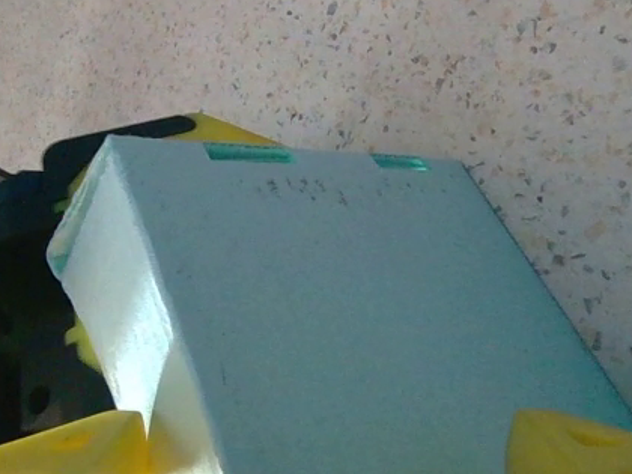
Query: How far from the camera would you say the spot at pixel <379, 193> is? Tell me briefly.
Result: Looks like 13.2 cm.
Query: Would you say the spot at pixel <566, 68> sits under 10 cm away from the camera?
Result: No.
Query: The spot at pixel <455, 200>: less than 30 cm from camera?
Result: Yes.
